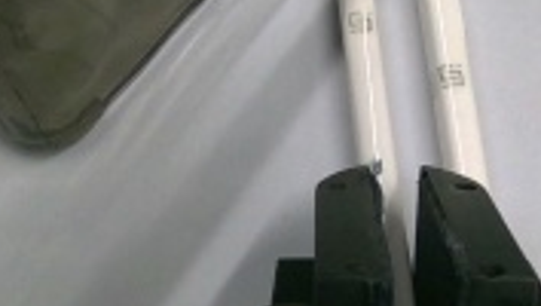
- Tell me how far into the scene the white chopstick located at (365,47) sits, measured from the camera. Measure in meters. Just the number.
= 0.132
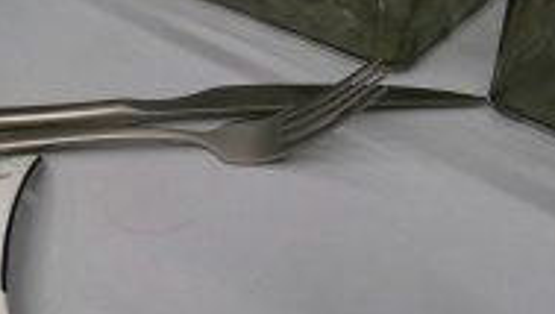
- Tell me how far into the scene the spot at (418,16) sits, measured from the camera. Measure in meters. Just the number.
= 0.235
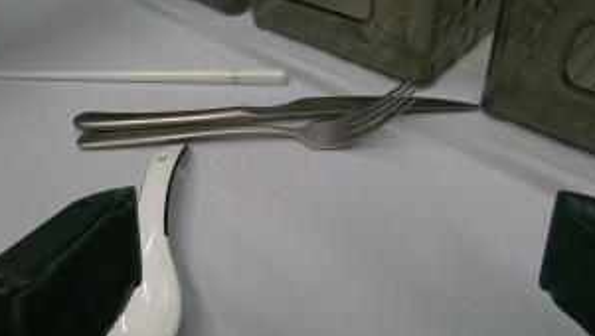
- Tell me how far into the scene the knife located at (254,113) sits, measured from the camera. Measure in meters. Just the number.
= 0.240
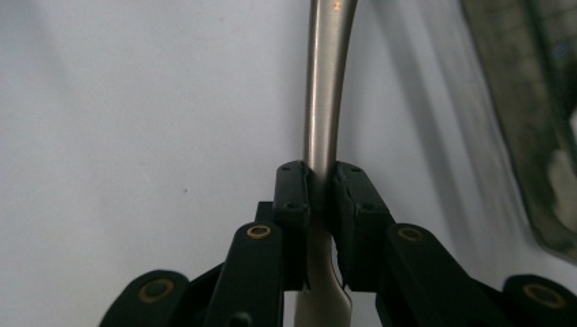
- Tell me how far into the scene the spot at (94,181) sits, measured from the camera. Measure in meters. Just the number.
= 0.125
